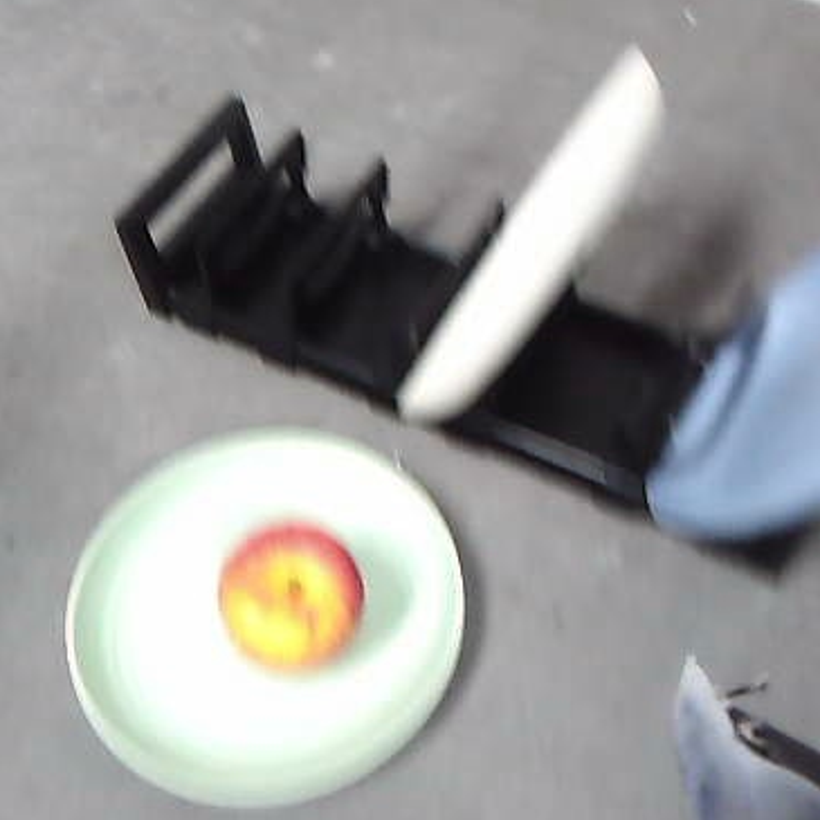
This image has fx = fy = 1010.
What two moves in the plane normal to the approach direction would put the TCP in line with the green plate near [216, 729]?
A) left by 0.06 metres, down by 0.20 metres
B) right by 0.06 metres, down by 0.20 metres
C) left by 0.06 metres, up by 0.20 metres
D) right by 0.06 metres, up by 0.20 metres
A
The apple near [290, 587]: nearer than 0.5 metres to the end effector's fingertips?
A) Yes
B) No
A
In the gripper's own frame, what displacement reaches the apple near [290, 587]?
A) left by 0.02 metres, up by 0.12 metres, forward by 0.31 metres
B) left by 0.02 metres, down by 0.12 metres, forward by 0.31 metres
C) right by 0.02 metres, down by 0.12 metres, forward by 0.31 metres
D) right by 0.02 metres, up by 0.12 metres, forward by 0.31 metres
B
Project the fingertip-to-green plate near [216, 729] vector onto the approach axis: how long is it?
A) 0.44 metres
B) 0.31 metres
B
